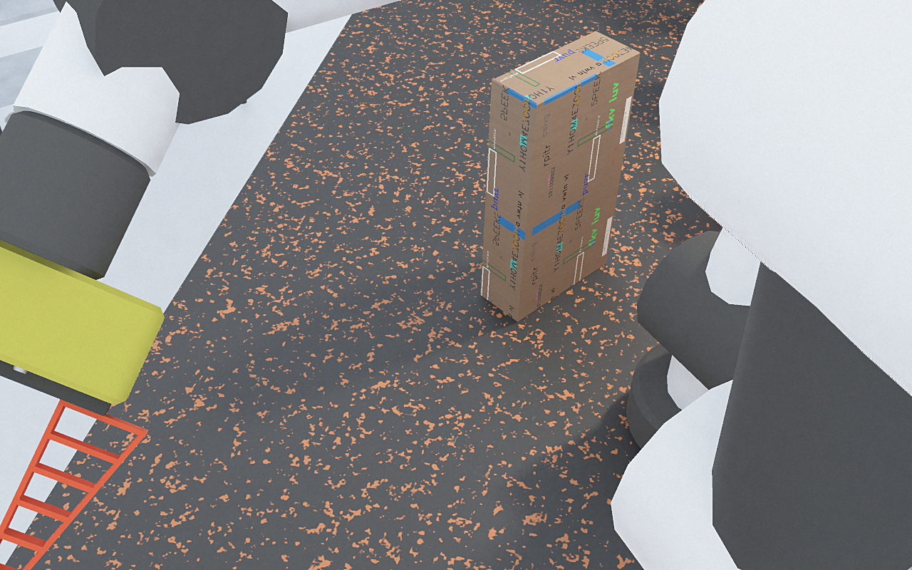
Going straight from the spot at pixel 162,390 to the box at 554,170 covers two hundred ninety-seven millimetres.
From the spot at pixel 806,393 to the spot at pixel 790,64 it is one hundred three millimetres.
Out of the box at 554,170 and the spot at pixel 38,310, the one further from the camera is the box at 554,170.
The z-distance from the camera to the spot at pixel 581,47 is six hundred fifty-one millimetres.
